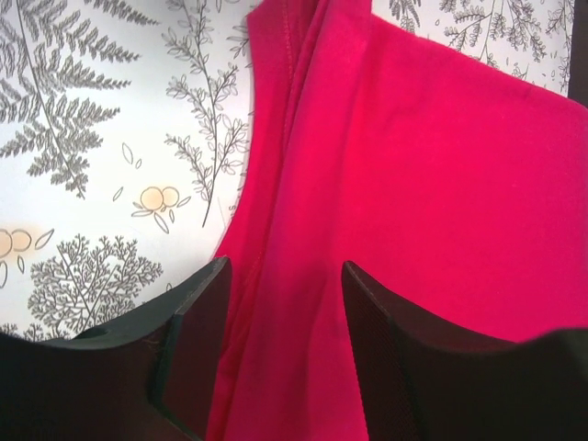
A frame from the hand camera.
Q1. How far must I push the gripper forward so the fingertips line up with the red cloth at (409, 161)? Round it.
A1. 6 centimetres more.

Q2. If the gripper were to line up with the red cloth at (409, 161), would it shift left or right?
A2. It's right for the red cloth at (409, 161).

